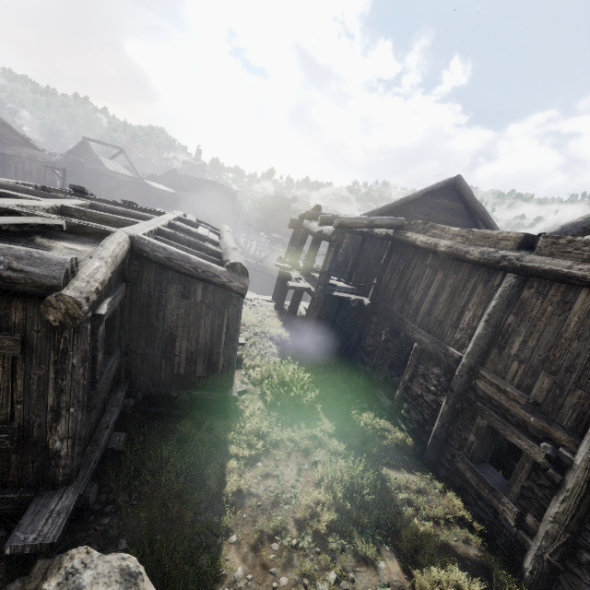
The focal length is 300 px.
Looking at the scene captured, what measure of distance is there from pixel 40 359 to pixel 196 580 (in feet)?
11.1

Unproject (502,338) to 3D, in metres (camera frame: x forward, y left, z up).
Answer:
(5.97, -4.21, -0.89)

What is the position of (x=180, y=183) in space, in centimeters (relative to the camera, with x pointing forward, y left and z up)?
(4944, 1923, 1862)

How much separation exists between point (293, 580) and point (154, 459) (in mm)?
2714

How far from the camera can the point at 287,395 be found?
7.60 m

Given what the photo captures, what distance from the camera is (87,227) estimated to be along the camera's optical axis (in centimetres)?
509

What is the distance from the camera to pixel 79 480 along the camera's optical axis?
13.2ft

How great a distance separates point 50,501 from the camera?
3.72 metres

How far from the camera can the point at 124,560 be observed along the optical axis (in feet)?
9.38

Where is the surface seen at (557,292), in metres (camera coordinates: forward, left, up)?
(5.28, -4.70, 0.04)

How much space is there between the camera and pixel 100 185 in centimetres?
3659

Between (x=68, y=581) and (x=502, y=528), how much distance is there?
6414mm

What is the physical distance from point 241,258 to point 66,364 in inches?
156

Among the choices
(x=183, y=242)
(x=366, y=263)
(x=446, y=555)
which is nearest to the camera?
(x=446, y=555)

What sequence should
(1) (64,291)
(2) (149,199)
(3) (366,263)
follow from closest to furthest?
(1) (64,291), (3) (366,263), (2) (149,199)

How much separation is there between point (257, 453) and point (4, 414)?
4.12m

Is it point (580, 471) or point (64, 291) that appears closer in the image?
point (64, 291)

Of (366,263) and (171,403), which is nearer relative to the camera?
(171,403)

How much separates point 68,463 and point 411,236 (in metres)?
9.62

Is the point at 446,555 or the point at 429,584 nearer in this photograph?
the point at 429,584

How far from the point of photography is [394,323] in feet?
30.8

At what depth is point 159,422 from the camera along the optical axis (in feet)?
20.2

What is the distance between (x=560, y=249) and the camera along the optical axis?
5375 millimetres
